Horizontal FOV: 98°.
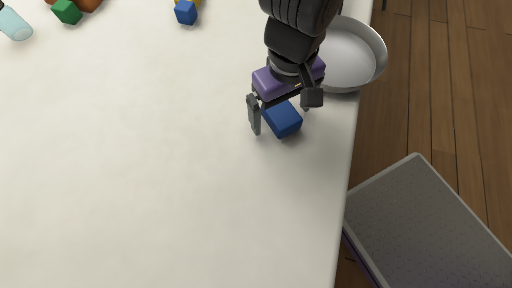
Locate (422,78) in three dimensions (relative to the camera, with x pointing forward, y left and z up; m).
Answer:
(1.474, -1.087, 0.428)

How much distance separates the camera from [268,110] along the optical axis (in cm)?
47.0

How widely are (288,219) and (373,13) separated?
6.340 feet

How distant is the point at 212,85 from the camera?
54.8 centimetres

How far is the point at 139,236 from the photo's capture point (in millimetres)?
410

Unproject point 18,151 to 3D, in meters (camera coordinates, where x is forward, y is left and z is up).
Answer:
(0.481, 0.507, -0.016)

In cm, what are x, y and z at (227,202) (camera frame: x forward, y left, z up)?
(43.4, 5.5, -11.2)

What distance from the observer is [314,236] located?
0.408 m

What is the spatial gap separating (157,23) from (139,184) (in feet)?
1.523

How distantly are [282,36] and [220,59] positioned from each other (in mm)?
345

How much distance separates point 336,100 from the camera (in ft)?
1.728

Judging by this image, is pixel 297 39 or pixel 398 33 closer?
pixel 297 39

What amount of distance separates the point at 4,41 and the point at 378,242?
4.549ft

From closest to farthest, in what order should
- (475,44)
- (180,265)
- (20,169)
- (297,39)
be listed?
(297,39) → (180,265) → (20,169) → (475,44)

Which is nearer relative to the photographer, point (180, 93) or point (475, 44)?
point (180, 93)

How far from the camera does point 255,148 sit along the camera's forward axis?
0.479m

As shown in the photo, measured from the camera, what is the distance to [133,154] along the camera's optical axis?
47.6 cm

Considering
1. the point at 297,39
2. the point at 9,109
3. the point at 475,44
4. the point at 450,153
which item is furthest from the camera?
the point at 475,44

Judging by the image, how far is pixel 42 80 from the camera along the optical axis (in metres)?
0.559

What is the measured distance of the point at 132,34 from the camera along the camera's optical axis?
0.622m

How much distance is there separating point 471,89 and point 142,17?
1869mm

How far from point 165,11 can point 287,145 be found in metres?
0.542

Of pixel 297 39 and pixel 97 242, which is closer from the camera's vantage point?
pixel 297 39
